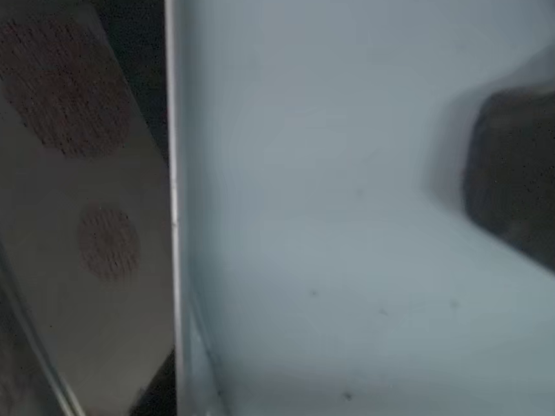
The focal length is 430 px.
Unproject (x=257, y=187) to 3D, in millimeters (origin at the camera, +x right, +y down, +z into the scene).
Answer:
(-5, -4, 86)

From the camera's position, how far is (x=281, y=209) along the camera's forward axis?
86 mm

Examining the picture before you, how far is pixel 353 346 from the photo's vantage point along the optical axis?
0.290ft

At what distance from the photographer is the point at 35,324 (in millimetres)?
96

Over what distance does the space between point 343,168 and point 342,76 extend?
0.01 meters

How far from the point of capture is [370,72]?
0.268 feet

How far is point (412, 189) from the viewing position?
0.08 m

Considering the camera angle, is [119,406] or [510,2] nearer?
[510,2]

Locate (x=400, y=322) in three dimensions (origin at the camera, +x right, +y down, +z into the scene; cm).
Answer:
(2.1, 2.0, 8.6)

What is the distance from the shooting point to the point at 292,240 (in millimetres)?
86

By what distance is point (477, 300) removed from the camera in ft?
0.28

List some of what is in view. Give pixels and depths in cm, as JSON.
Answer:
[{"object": "dark phone", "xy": [33, 213], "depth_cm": 9.1}, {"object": "pale blue phone case", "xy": [375, 239], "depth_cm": 8.5}]

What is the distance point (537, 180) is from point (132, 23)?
0.07 m

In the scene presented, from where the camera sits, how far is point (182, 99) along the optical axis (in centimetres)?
8.4

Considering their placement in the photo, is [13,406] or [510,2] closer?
[510,2]

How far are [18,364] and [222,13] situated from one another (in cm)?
9.2

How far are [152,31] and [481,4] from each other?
5.5 cm
